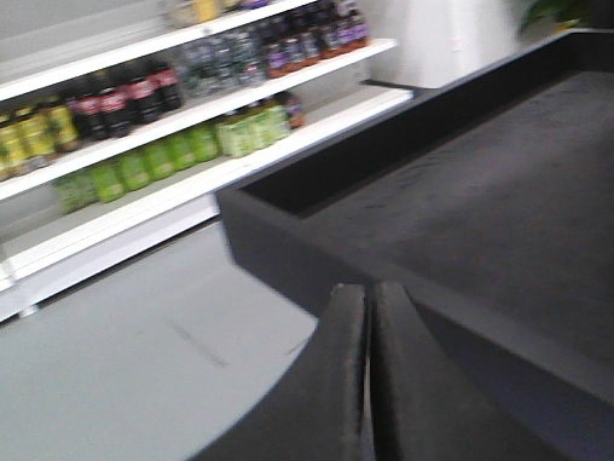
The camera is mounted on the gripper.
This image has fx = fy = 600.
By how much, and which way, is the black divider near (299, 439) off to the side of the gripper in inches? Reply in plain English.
0.3 inches left to line up with the black divider near (299, 439).
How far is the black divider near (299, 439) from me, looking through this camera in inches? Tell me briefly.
Looks like 2.6 inches.
